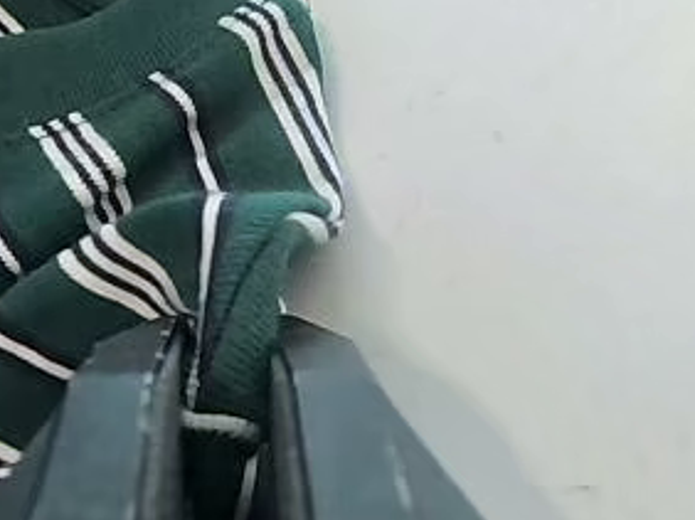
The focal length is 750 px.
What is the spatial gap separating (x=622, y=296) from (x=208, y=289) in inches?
2.05

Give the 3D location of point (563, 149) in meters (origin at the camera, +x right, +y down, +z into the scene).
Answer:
(0.029, -0.015, 0.115)

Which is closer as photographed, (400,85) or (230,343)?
(230,343)

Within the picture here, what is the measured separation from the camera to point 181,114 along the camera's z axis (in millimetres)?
123

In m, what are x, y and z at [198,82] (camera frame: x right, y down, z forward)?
(-0.025, -0.030, 0.126)

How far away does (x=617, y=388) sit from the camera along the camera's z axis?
0.098 meters

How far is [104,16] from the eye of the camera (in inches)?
4.91

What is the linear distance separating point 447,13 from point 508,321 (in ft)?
0.188

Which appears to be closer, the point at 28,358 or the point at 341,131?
the point at 28,358

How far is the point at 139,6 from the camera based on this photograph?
0.417ft

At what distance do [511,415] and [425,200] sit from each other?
0.035 m

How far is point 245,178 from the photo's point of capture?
0.395 feet

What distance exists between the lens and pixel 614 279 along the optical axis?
104mm

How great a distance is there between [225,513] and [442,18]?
8.9 centimetres

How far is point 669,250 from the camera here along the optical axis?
104 mm

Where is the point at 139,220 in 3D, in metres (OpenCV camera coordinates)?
(-0.028, -0.006, 0.099)

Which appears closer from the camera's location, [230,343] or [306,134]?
[230,343]

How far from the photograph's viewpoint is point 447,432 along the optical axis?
3.96 inches

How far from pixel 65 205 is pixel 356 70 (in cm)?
5.6

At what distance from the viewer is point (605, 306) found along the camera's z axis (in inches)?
4.05
